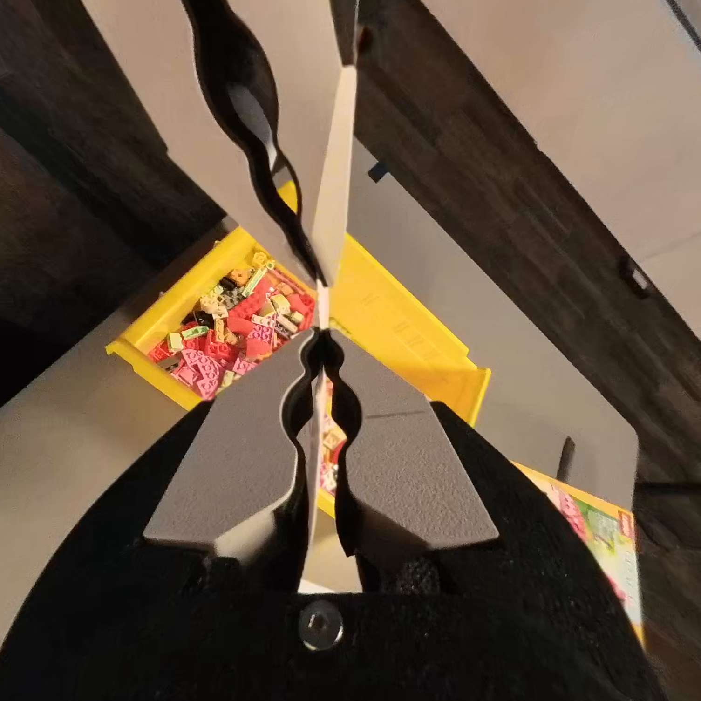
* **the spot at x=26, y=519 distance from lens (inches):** 10
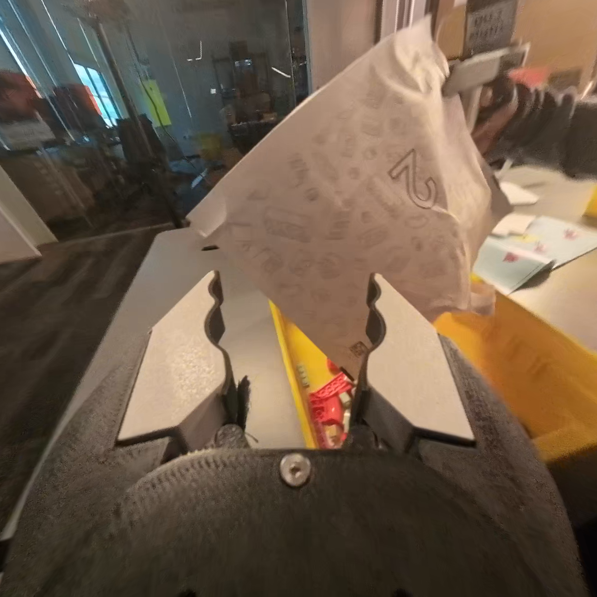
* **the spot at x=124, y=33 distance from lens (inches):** 130
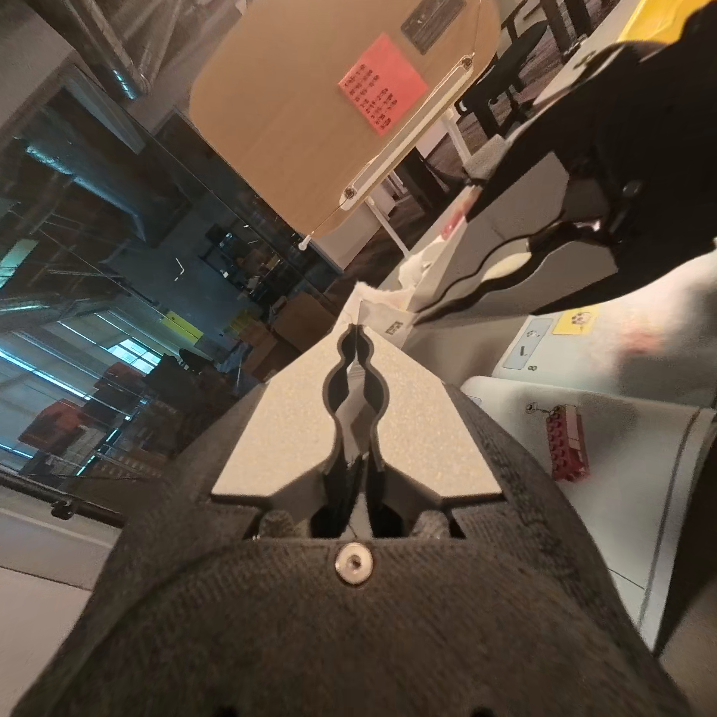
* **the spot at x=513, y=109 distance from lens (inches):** 93
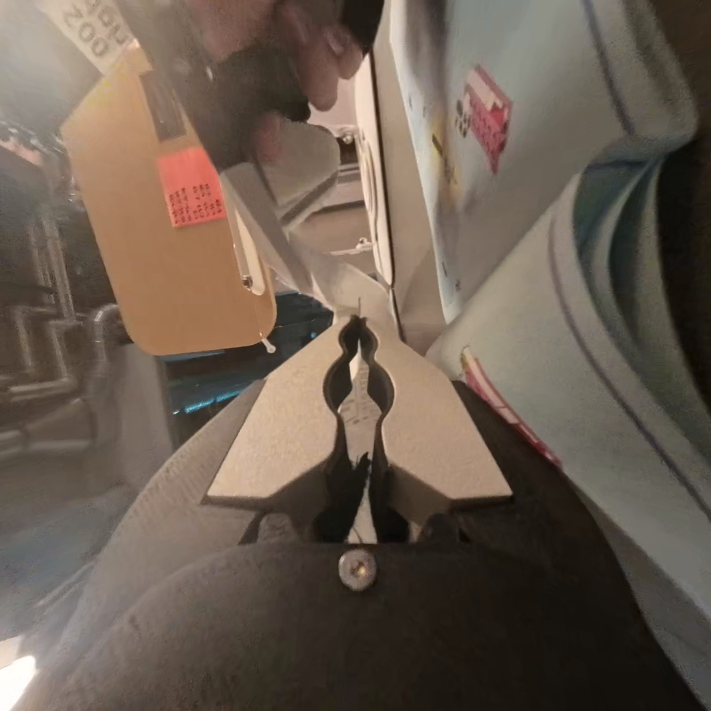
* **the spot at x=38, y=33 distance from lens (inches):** 6
